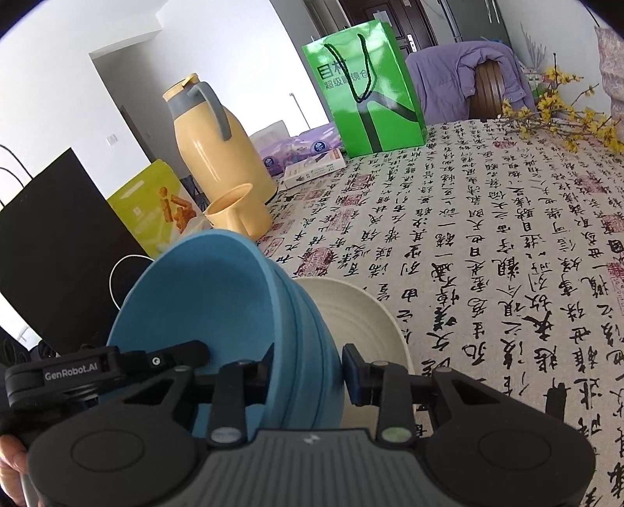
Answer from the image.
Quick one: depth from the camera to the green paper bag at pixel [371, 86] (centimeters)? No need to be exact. 44
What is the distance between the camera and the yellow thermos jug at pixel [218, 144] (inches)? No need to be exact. 18
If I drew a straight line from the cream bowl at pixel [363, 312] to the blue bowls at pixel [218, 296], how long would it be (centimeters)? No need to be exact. 10
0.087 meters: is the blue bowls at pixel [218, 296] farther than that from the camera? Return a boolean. True
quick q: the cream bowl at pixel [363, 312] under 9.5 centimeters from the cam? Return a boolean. False
